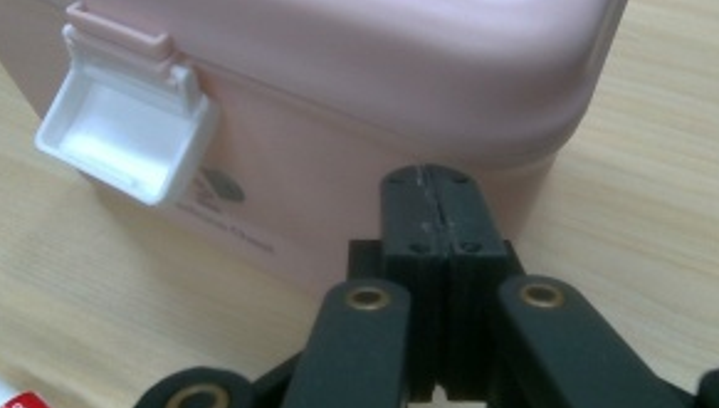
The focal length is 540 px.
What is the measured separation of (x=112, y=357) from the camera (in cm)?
21.9

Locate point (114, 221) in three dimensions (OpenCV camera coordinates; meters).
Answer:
(-0.115, 0.008, 0.256)

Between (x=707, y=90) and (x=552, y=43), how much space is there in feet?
0.87

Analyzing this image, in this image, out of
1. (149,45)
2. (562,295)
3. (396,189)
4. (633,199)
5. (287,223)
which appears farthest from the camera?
(633,199)

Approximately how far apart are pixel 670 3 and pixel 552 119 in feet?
1.05

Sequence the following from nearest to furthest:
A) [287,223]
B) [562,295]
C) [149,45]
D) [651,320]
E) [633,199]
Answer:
[562,295] → [149,45] → [287,223] → [651,320] → [633,199]

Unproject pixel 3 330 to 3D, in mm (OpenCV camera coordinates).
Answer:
(-145, 51, 226)

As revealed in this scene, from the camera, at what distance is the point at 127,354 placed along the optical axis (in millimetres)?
219

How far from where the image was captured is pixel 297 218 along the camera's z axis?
7.02 inches

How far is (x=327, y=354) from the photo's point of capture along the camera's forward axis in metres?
0.06

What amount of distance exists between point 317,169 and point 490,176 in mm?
53

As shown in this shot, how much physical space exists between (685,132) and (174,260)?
10.64 inches

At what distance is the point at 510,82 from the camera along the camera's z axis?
10.3cm

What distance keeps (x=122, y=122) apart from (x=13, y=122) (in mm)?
198

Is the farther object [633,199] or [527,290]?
[633,199]

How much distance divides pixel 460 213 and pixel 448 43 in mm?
35

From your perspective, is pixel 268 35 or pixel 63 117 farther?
pixel 63 117

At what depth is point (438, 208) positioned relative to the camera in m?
0.09

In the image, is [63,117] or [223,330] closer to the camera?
[63,117]

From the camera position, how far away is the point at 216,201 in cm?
19.8

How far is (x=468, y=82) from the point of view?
0.10 meters

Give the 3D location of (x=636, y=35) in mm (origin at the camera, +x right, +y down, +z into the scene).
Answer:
(178, -108, 332)

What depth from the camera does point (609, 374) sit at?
0.183ft
